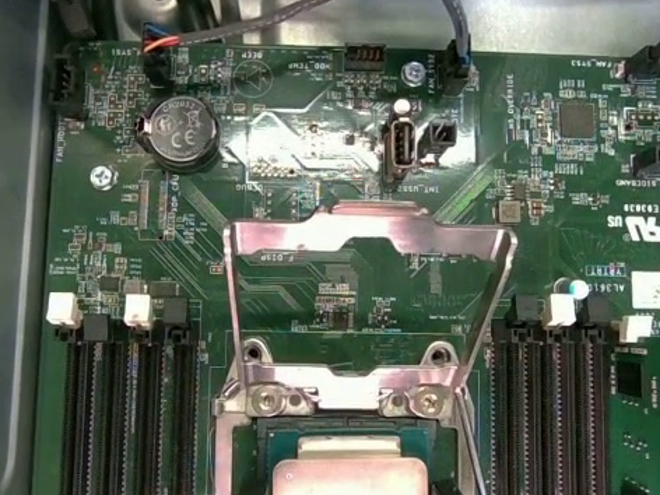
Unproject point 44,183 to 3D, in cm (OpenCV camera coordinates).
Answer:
(-8.6, -1.9, 16.4)

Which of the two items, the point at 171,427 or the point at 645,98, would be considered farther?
the point at 645,98

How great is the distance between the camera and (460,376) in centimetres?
16.2

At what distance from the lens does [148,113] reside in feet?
0.537

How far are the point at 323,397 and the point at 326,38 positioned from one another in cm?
11.9

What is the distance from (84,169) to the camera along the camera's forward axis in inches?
6.55

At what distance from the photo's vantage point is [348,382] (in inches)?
6.20

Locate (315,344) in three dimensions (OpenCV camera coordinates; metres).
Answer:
(-0.004, 0.029, 0.163)

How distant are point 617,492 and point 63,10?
0.209 meters

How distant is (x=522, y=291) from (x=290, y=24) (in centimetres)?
11.7

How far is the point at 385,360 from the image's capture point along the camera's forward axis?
16.3 cm

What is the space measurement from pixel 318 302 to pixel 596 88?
0.112m

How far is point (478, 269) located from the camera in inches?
6.63

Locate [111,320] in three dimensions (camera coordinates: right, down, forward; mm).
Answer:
(-59, 20, 147)

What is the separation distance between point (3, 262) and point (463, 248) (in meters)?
0.130

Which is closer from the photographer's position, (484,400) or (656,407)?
(656,407)

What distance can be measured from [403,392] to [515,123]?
0.090 metres

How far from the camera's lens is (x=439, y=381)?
0.161m

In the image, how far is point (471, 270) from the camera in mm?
168

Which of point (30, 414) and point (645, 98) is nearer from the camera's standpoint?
point (30, 414)

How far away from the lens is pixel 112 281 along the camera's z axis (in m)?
0.163
